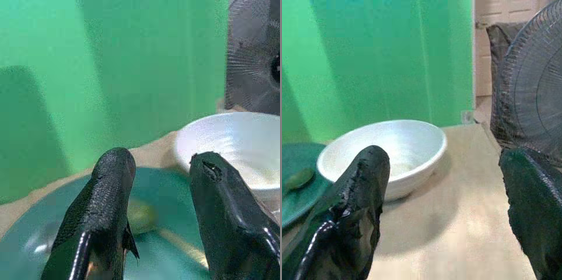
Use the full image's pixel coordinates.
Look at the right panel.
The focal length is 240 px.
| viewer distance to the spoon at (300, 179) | 34.5 cm |
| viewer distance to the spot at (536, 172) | 7.4 cm |
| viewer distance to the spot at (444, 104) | 45.9 cm |
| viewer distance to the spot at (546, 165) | 7.6 cm |
